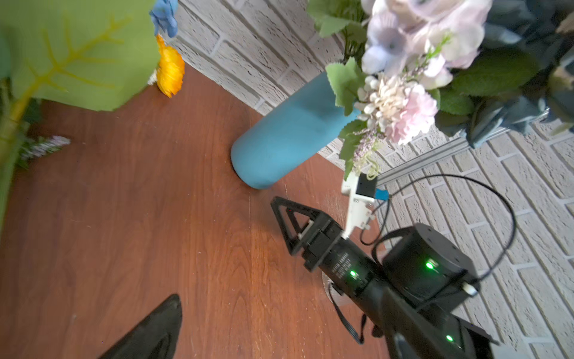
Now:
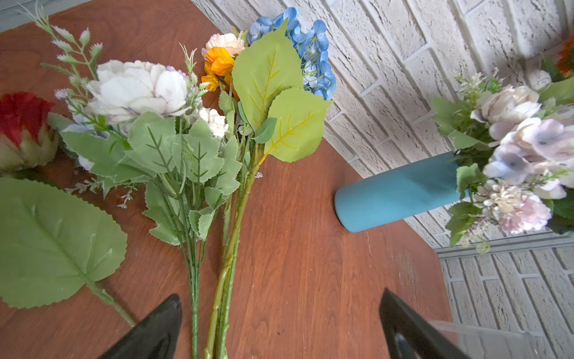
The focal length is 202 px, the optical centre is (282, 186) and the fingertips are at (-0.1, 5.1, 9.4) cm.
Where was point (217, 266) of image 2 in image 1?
out of view
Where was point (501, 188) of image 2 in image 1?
[380, 83]
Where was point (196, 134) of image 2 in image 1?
out of view
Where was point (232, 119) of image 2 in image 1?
out of view
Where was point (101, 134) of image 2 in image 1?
out of view
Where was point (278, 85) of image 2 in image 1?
out of view
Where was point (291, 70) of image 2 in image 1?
out of view
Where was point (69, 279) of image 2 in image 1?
out of view
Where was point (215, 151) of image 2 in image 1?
out of view
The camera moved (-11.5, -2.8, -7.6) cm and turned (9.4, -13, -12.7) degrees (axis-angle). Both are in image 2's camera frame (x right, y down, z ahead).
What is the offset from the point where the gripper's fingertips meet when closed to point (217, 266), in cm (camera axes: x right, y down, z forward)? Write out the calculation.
Same point in image 1: out of view, so can't triangulate
Estimated depth ≈ 24.3 cm
Right of the camera ≈ -7.8 cm
Down from the camera ≈ 8.9 cm
Offset = (right, down, depth) - fingertips = (-7.8, 8.9, 24.3) - (-0.1, 5.1, 9.4) = (-7.7, 3.8, 14.9) cm
Would the fingertips close on that exact spot? no
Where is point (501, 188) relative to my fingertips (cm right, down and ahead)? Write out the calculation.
Same point in image 1: (380, 83)
Lens distortion: small, but non-square pixels can throw off triangulation
Estimated depth ≈ 21.4 cm
Right of the camera ≈ 23.4 cm
Down from the camera ≈ 0.1 cm
Offset = (right, down, depth) - fingertips = (23.4, 0.1, 21.4) - (-0.1, 5.1, 9.4) = (23.5, -5.0, 12.0) cm
Would the fingertips close on that exact spot? no
